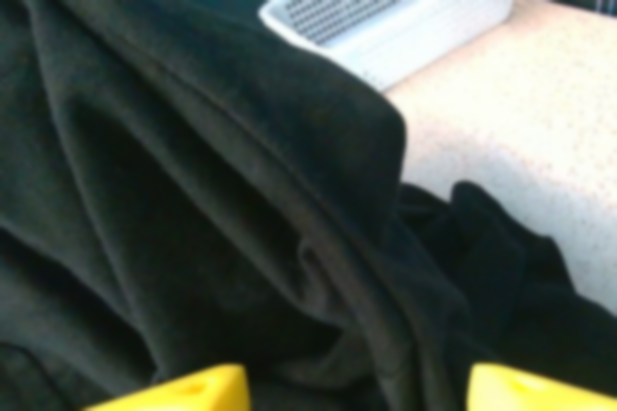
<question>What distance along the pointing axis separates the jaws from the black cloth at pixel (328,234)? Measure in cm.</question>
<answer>1.1 cm</answer>
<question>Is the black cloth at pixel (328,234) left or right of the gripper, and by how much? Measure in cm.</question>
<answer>left: 0.6 cm</answer>
